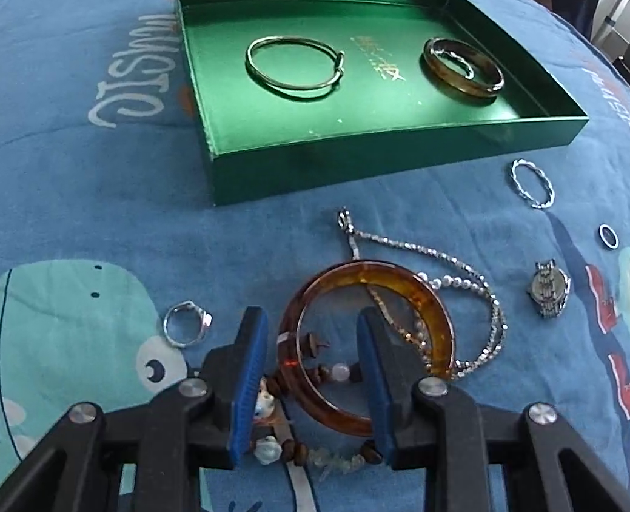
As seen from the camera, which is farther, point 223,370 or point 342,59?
point 342,59

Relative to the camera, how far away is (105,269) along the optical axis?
0.150m

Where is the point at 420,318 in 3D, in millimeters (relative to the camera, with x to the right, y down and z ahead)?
(48, 29, 165)

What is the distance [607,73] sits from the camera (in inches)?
16.98

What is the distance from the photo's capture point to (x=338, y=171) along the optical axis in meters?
0.181

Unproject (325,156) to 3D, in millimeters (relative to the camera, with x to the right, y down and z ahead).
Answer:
(5, -45, 167)

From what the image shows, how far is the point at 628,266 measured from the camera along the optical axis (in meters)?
0.213

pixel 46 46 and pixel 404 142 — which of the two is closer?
pixel 404 142

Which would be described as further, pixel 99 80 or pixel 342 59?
pixel 342 59

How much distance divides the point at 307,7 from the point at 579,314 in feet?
1.062

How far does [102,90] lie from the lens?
19.3 centimetres

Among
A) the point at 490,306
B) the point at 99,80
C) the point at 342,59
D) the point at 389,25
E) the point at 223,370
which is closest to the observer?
the point at 223,370

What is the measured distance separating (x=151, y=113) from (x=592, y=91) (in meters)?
0.505

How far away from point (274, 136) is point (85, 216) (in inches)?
4.34

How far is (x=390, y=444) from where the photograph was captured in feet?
0.232

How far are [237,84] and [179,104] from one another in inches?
1.58

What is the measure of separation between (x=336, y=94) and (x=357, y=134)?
8.0 centimetres

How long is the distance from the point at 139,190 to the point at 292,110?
0.101 meters

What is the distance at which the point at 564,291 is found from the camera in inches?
6.82

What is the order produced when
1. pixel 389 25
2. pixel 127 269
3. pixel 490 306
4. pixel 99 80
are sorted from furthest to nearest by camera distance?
pixel 389 25 → pixel 99 80 → pixel 490 306 → pixel 127 269

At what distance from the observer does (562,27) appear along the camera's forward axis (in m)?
0.505

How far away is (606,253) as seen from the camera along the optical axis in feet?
0.694

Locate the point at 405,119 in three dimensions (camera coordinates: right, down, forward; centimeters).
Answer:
(5.9, -8.7, 22.5)
